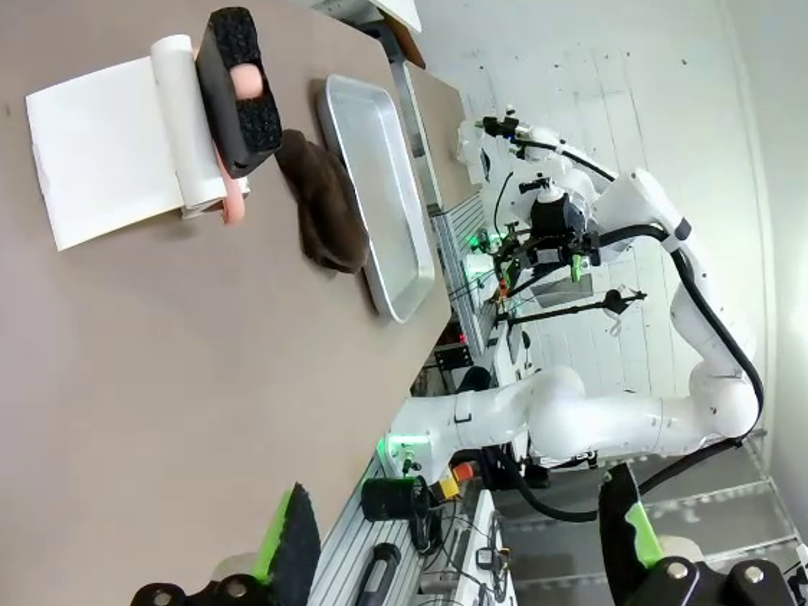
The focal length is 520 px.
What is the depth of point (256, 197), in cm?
48.6
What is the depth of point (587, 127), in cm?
337.7
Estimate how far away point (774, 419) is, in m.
3.448
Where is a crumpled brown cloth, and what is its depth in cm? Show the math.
Position in the image: (321, 200)
Opposite edges: (303, 132), (343, 272)
Apparent span = √((343 − 303)² + (272 − 132)²) = 146 px
Real span ≈ 17.1 cm
Distance from the camera = focal length × real span ÷ apparent span = 520 × 17.1 ÷ 146 = 60.9 cm
